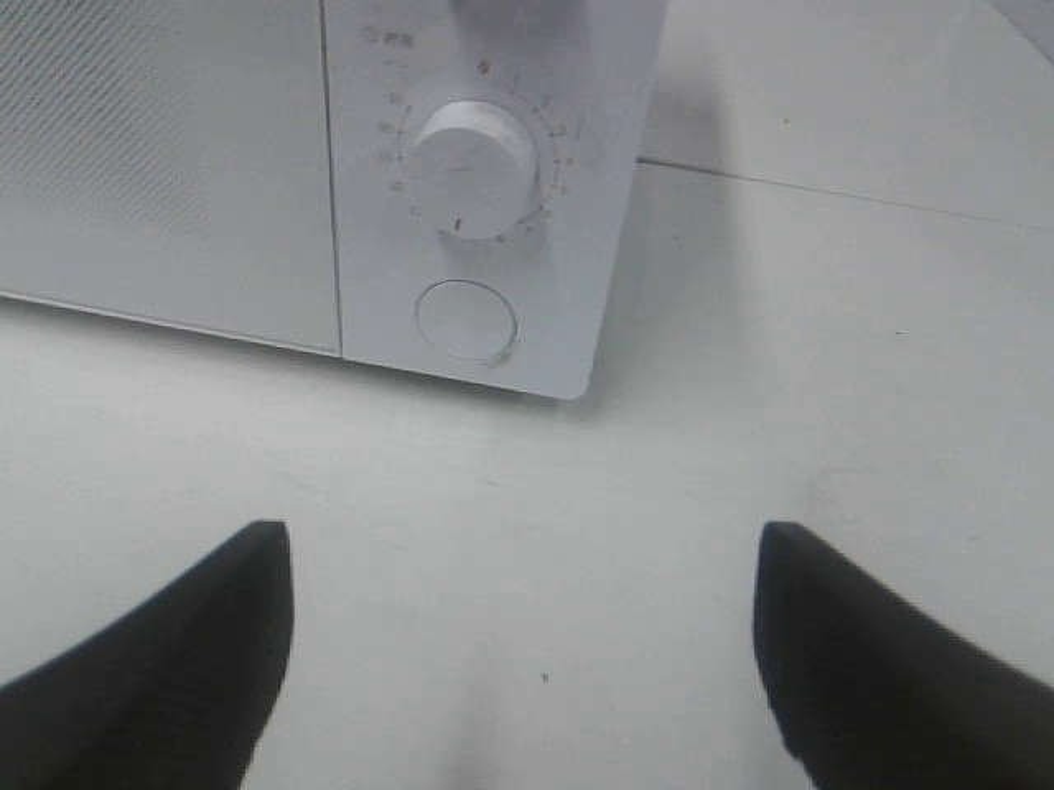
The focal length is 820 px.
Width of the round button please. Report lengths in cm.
3.6
